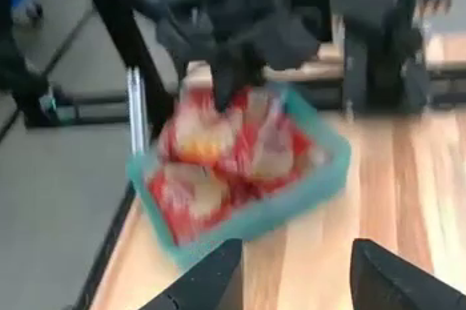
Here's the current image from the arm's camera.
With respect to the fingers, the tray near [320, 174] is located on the right.
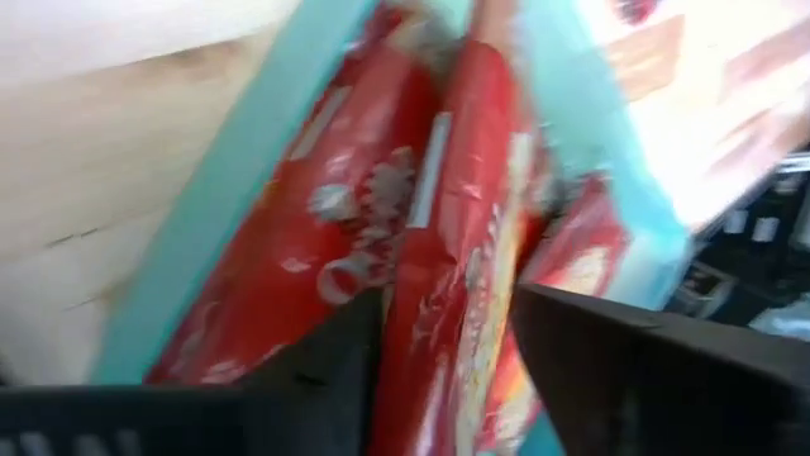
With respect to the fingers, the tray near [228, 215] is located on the left.
